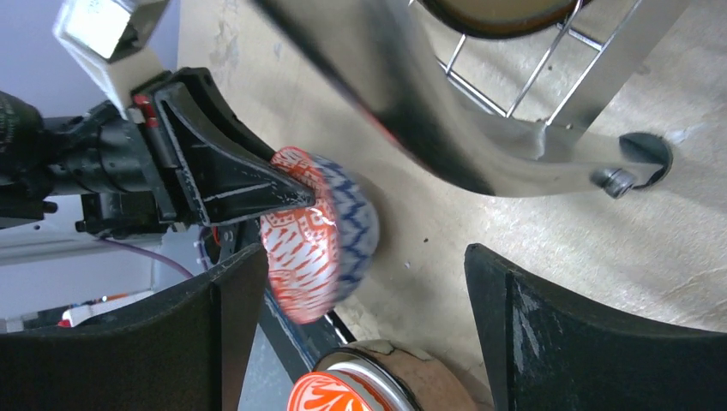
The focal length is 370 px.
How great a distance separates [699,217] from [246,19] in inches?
17.17

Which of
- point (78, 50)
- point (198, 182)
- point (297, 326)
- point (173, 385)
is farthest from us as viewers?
point (297, 326)

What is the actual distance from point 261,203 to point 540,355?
221 millimetres

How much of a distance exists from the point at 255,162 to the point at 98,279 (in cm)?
88.5

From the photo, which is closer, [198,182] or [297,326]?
[198,182]

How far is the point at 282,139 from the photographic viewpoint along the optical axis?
37.6 cm

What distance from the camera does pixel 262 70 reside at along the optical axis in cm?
39.3

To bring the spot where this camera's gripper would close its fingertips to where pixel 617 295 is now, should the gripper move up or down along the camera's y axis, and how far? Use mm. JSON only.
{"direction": "down", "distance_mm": 23}

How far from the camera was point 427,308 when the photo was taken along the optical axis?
0.25 m

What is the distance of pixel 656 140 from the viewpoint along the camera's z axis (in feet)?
0.48

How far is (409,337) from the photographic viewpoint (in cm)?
26.7

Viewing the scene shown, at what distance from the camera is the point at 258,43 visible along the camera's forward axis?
39.6cm

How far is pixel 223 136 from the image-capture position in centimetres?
24.7

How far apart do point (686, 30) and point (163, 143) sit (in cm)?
27.1

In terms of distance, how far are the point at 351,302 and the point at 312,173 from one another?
0.410 ft

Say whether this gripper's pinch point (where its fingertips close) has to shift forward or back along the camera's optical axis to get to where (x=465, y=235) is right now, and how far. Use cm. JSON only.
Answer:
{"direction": "forward", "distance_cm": 7.3}

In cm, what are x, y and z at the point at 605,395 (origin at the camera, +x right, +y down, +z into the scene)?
(4.0, 3.1, 6.3)

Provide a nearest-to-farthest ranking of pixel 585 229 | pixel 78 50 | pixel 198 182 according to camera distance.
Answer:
pixel 585 229 < pixel 78 50 < pixel 198 182

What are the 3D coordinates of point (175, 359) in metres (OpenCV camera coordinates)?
(-0.041, 0.031, 0.077)

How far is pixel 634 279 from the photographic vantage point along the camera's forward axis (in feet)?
0.52

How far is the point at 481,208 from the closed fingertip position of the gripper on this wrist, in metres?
0.09

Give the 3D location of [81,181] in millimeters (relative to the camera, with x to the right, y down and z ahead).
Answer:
(-205, -21, 261)

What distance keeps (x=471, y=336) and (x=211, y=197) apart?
7.74 inches

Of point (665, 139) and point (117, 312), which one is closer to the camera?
point (117, 312)

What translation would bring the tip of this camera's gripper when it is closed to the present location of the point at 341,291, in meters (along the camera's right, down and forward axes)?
(-0.018, 0.038, 0.098)

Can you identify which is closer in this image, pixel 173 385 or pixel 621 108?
pixel 173 385

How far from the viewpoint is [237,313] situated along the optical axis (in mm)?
112
